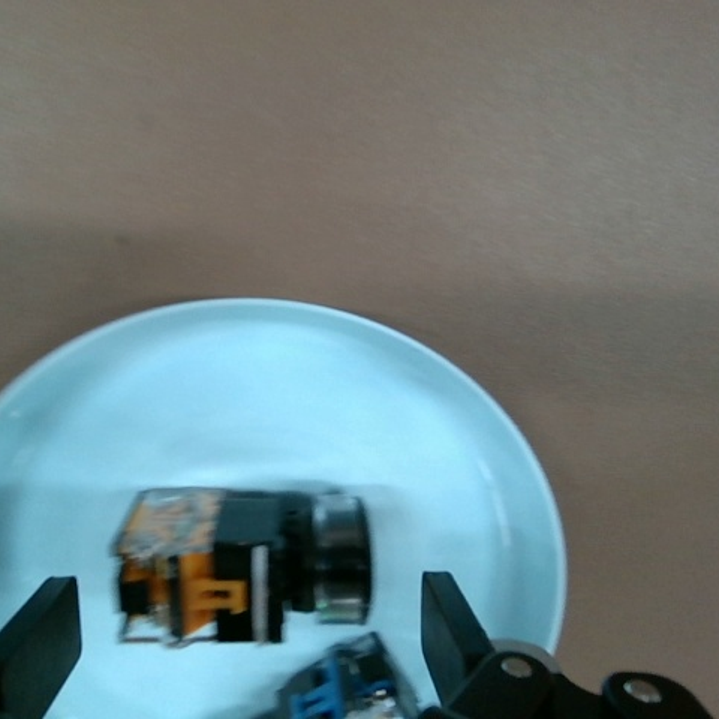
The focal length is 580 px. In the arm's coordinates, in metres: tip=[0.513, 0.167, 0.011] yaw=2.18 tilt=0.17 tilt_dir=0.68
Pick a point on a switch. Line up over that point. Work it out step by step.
Switch: at (232, 565)
Going straight down, the gripper lands at: (254, 585)
Offset right in the image ≈ -0.004 m
Offset up in the image ≈ 0.016 m
Image right, in the arm's axes = (cos(yaw), sin(yaw)) = (cos(2.18), sin(2.18)) = (-0.572, 0.820)
Image up, in the arm's axes = (-sin(yaw), cos(yaw)) = (-0.820, -0.572)
Move = offset right · image right + offset up · image up = -0.004 · (-0.572, 0.820) + 0.016 · (-0.820, -0.572) = (-0.011, -0.012) m
Goal = tip + move = (0.513, 0.167) + (-0.011, -0.012) = (0.502, 0.155) m
Length of the move = √((-0.011)² + (-0.012)²) = 0.016 m
Lined up before the move (within 0.02 m)? 0.016 < 0.02, so yes
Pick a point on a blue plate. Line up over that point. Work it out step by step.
Blue plate: at (256, 375)
Going straight down, the gripper lands at: (254, 585)
Offset right in the image ≈ 0.001 m
Offset up in the image ≈ 0.056 m
Image right, in the arm's axes = (cos(yaw), sin(yaw)) = (cos(2.18), sin(2.18)) = (-0.572, 0.820)
Image up, in the arm's axes = (-sin(yaw), cos(yaw)) = (-0.820, -0.572)
Move = offset right · image right + offset up · image up = 0.001 · (-0.572, 0.820) + 0.056 · (-0.820, -0.572) = (-0.046, -0.031) m
Goal = tip + move = (0.513, 0.167) + (-0.046, -0.031) = (0.467, 0.136) m
Length of the move = √((-0.046)² + (-0.031)²) = 0.055 m
Lined up before the move (within 0.02 m)? 0.055 ≥ 0.02, so no
